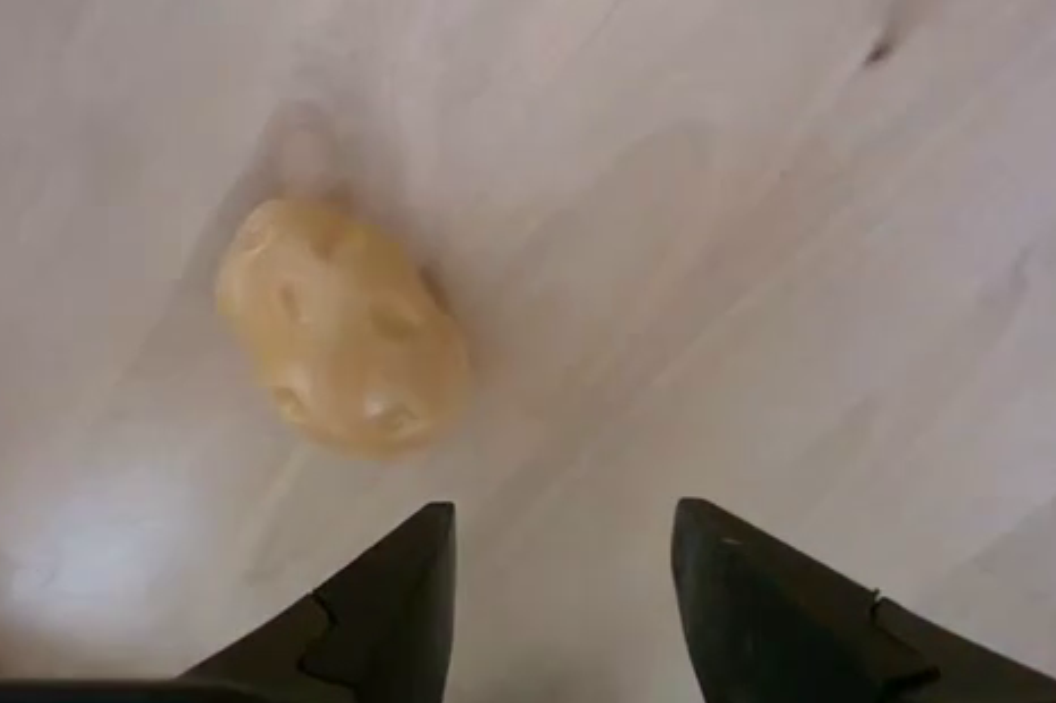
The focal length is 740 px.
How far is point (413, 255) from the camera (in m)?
0.162
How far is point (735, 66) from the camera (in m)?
0.141
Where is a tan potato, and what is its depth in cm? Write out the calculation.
Location: (341, 329)
Edges: (258, 204), (421, 444)
Size in the image = √((421 − 258)² + (444 − 204)²) = 290 px
Real size ≈ 5.8 cm
Distance = focal length × real size / size in the image = 740 × 5.8 / 290 = 14.8 cm
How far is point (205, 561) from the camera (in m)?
0.199
